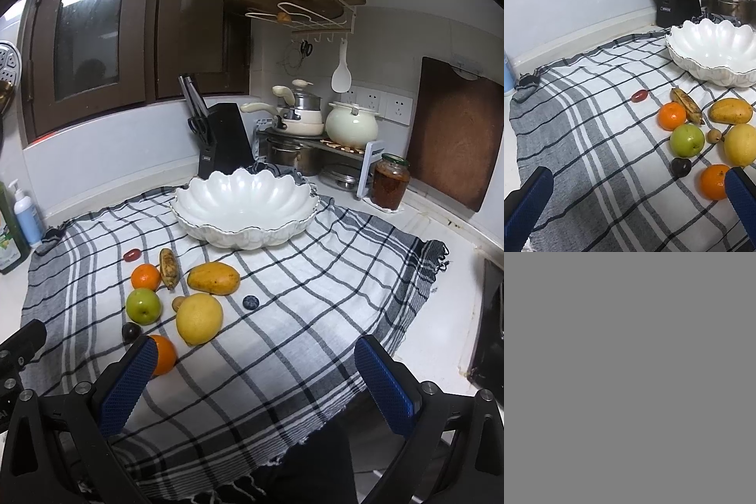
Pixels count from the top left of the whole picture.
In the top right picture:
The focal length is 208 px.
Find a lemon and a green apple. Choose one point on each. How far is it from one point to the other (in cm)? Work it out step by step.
Lemon: pixel (742, 145), depth ≈ 24.8 cm
Green apple: pixel (687, 140), depth ≈ 27.1 cm
Difference in the image plane ≈ 7.2 cm
Depth difference = 27.1 − 24.8 = 2.3 cm
Total distance = √(difference in the image plane² + depth difference²) = √(7.2² + 2.3²) = 7.6 cm
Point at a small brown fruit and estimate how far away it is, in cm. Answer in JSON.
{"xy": [714, 135], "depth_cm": 29.6}
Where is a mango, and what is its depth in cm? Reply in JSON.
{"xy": [731, 111], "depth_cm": 31.5}
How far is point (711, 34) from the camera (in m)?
0.530
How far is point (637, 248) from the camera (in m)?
0.204
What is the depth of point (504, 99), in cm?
45.6
